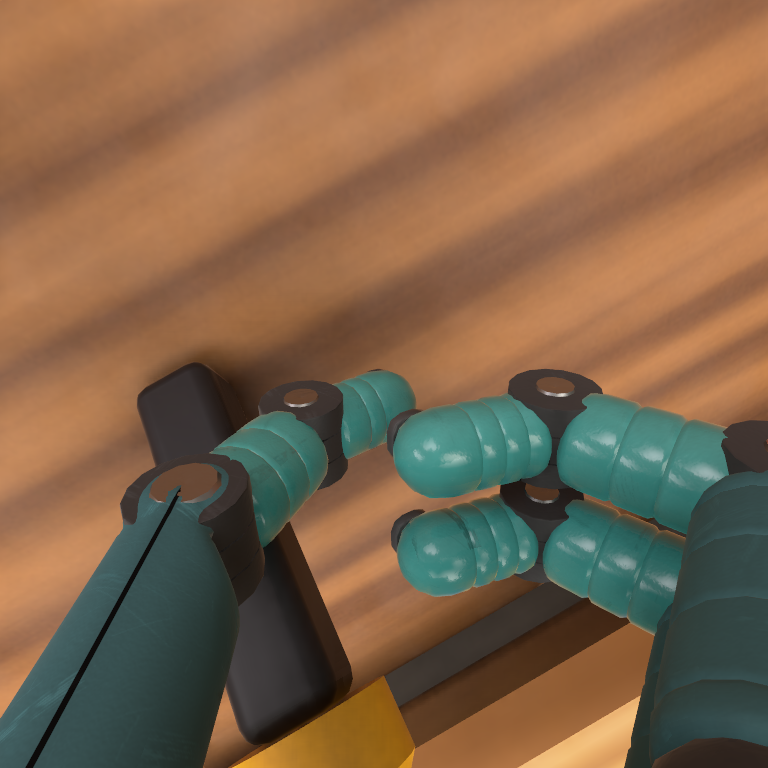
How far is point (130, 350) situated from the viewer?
136mm

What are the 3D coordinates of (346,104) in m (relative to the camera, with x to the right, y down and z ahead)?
(-0.009, -0.069, 0.124)

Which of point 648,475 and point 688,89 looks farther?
point 688,89

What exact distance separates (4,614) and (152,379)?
0.10 metres

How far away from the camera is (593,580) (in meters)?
0.09

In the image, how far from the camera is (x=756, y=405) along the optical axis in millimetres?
213

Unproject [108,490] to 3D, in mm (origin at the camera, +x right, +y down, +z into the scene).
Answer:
(-83, 32, 152)

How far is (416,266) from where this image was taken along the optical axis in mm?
147

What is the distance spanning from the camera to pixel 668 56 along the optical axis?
5.51 inches

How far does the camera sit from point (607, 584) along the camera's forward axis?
8.7 centimetres

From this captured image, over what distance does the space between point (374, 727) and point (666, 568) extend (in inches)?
2.39

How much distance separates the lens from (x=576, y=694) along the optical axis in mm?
167

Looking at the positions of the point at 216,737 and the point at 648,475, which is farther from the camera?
the point at 216,737

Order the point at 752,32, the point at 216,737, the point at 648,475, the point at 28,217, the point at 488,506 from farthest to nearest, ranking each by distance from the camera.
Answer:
the point at 216,737
the point at 752,32
the point at 28,217
the point at 488,506
the point at 648,475

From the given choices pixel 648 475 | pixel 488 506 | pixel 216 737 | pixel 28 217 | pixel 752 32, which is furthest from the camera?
pixel 216 737

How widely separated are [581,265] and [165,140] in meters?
0.12

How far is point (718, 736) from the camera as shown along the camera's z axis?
40 millimetres

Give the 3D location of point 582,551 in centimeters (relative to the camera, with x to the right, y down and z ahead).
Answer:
(3.5, 3.0, 8.9)

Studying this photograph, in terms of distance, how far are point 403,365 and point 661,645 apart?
103mm

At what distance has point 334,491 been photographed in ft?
0.57

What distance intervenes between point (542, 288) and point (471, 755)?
155mm

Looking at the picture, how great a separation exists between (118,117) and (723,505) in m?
0.14

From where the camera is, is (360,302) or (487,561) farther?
(360,302)
